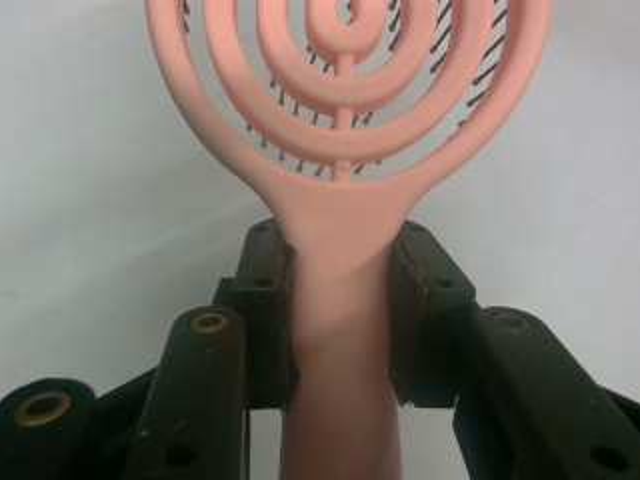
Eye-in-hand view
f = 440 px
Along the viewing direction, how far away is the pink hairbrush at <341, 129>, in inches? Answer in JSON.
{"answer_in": 2.8}
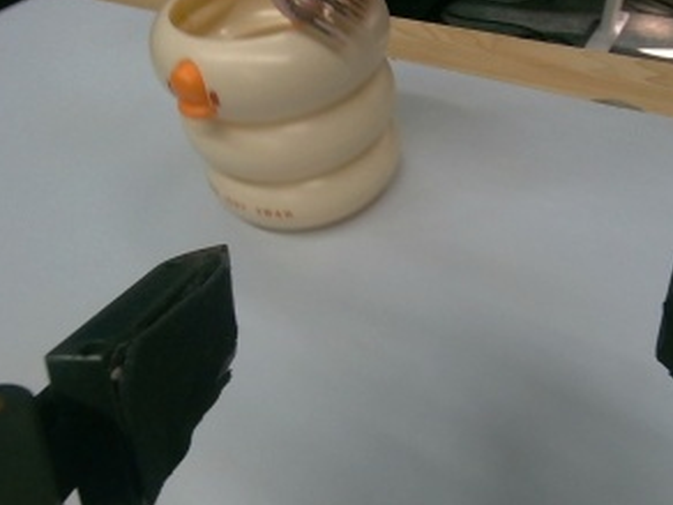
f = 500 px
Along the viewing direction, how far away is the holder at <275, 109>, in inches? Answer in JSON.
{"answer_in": 7.7}
